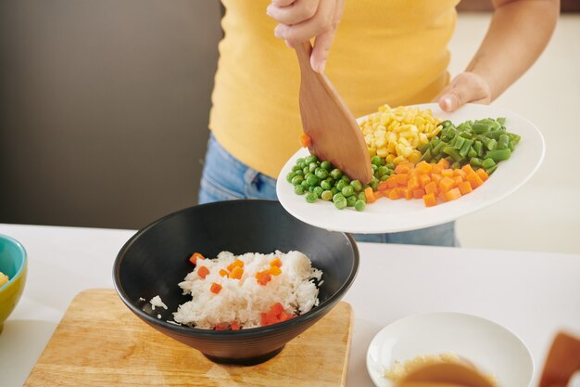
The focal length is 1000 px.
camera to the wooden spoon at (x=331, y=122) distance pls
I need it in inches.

The camera is 38.4 inches from the wooden spoon at (x=331, y=122).

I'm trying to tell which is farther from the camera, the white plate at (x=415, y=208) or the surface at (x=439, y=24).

The surface at (x=439, y=24), by depth.

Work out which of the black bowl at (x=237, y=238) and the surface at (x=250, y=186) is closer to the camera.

The black bowl at (x=237, y=238) is in front.

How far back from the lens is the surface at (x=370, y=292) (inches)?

The camera is 42.9 inches from the surface at (x=370, y=292).

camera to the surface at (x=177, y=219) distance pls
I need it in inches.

The camera is 41.9 inches from the surface at (x=177, y=219).

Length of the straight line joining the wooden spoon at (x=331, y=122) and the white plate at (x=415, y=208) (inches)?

roughly 4.7 inches

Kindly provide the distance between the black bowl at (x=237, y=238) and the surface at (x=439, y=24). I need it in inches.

14.6 inches

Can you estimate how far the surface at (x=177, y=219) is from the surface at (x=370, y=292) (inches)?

They're about 8.8 inches apart.

